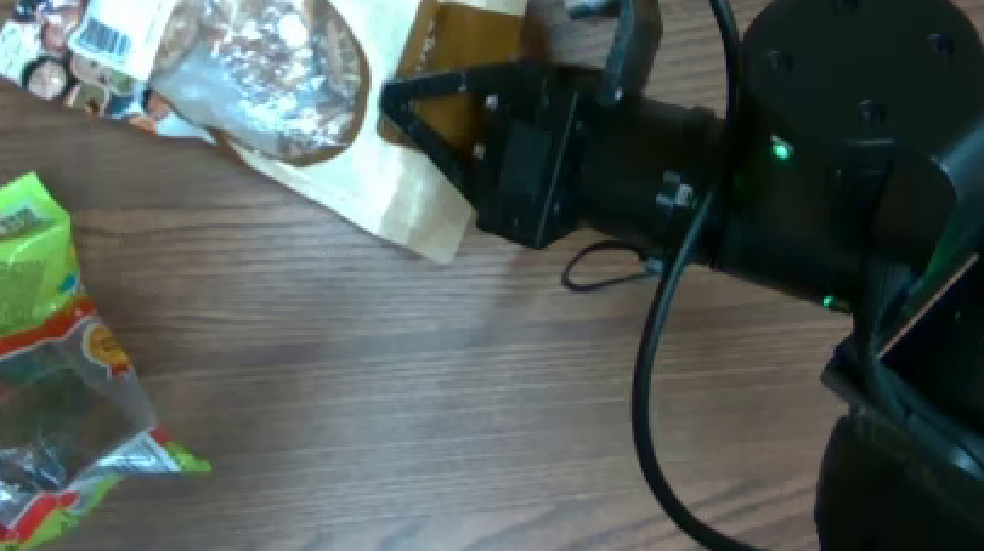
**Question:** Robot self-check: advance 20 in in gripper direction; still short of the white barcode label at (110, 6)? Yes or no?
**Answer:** no

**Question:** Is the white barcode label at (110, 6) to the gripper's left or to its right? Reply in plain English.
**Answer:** To line up with the white barcode label at (110, 6), the gripper must shift left.

